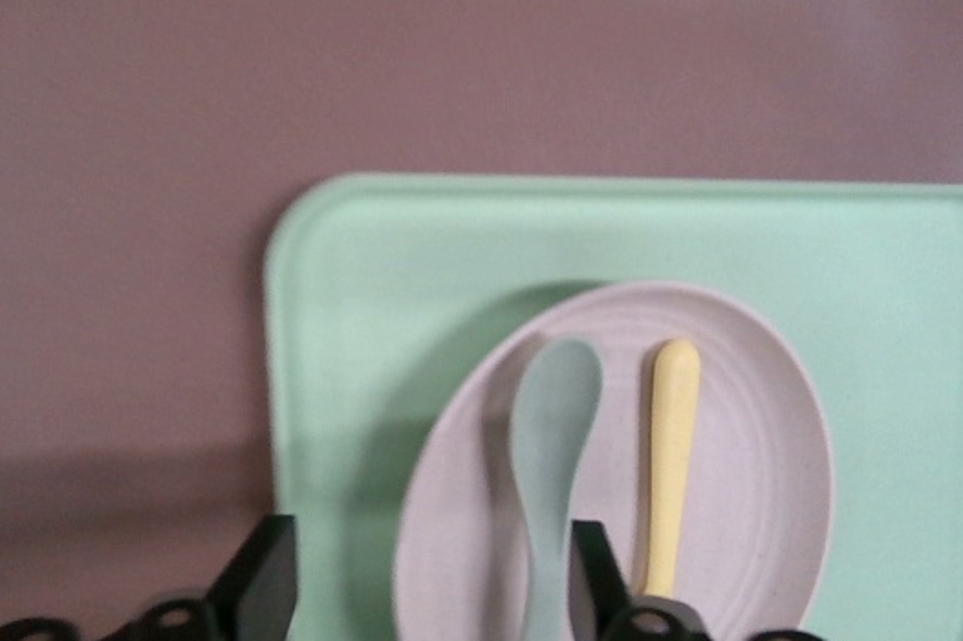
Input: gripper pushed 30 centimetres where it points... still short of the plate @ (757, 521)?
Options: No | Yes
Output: No
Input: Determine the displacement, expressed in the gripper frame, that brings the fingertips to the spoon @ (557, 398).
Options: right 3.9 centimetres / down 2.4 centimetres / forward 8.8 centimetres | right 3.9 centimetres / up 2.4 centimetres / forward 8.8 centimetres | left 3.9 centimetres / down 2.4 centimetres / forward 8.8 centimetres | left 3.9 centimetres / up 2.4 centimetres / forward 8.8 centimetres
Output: right 3.9 centimetres / up 2.4 centimetres / forward 8.8 centimetres
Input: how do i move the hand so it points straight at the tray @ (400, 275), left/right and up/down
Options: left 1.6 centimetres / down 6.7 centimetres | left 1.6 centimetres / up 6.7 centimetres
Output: left 1.6 centimetres / up 6.7 centimetres
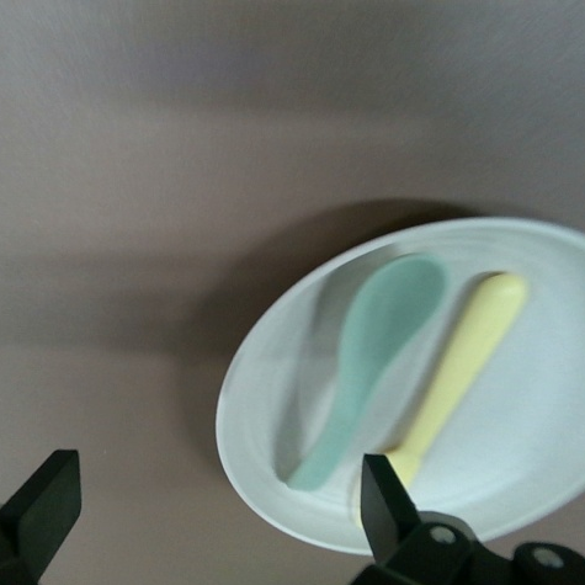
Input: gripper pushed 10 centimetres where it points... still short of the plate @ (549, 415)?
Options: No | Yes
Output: No
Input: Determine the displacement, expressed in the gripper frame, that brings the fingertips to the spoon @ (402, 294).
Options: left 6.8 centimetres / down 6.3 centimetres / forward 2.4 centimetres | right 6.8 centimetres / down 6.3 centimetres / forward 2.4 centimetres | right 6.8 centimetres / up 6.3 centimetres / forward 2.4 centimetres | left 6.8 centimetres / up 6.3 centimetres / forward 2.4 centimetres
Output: right 6.8 centimetres / up 6.3 centimetres / forward 2.4 centimetres
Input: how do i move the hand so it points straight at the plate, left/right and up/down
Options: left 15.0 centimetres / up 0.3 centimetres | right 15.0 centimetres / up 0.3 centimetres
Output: right 15.0 centimetres / up 0.3 centimetres
